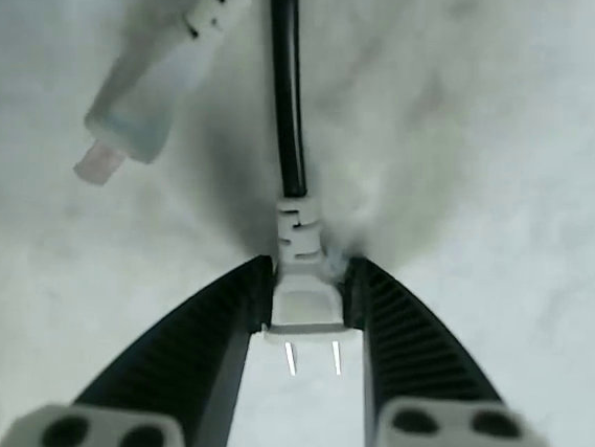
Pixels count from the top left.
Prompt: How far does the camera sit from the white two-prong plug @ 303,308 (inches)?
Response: Roughly 4.8 inches.

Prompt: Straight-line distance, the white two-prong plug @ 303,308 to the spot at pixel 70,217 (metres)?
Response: Roughly 0.065 metres.

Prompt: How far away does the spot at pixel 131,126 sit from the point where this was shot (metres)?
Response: Roughly 0.093 metres.

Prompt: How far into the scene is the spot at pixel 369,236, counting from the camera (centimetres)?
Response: Roughly 11.6 centimetres.

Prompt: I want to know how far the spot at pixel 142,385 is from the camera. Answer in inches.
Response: Roughly 3.4 inches.

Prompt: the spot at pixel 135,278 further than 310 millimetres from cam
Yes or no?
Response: No.

